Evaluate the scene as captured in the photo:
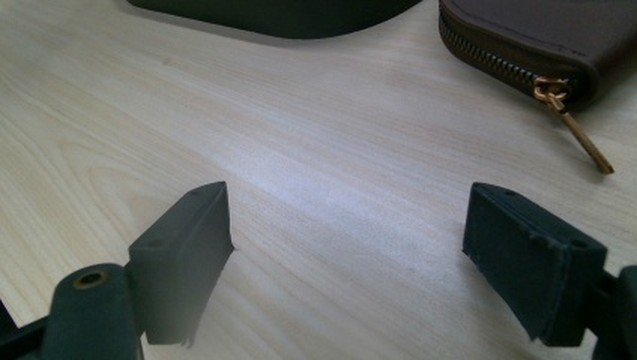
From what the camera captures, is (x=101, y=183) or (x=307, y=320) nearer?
(x=307, y=320)

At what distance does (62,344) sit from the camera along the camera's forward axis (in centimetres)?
4.7

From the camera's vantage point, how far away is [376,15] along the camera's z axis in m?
0.166

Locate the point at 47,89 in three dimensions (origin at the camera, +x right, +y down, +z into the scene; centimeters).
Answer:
(-19.5, -6.5, 23.4)

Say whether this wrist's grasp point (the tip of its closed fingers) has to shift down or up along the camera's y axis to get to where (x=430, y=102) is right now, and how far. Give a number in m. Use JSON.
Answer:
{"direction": "up", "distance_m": 0.040}

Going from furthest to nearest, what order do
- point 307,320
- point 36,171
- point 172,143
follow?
point 36,171
point 172,143
point 307,320

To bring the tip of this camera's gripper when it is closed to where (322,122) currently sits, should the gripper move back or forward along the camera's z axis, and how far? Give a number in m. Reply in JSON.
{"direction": "forward", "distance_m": 0.039}

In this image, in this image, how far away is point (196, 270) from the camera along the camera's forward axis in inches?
2.87

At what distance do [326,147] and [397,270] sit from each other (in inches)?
2.36

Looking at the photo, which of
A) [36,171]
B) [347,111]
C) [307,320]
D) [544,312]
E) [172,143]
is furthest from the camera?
[36,171]

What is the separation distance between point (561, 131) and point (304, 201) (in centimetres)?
10.0

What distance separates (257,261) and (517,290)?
88mm

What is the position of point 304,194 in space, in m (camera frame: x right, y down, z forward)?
(-0.006, 0.006, 0.136)

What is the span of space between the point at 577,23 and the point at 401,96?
0.063 metres

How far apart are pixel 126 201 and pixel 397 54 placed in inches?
5.95

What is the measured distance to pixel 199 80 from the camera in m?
0.190

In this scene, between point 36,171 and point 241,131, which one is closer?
point 241,131

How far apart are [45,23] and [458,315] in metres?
0.383

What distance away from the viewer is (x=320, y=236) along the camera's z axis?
12.6cm

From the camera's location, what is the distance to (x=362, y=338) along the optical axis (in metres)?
0.106

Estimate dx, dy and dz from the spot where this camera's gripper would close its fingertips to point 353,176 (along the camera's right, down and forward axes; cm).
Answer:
(0.6, -0.8, 2.1)

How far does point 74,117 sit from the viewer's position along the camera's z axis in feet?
0.682

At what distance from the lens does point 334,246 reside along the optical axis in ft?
0.403

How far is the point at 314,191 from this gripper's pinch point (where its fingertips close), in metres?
0.025

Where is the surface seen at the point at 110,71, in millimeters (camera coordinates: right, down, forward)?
(-142, -74, 221)

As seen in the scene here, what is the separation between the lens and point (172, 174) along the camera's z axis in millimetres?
162

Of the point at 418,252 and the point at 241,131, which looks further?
the point at 241,131
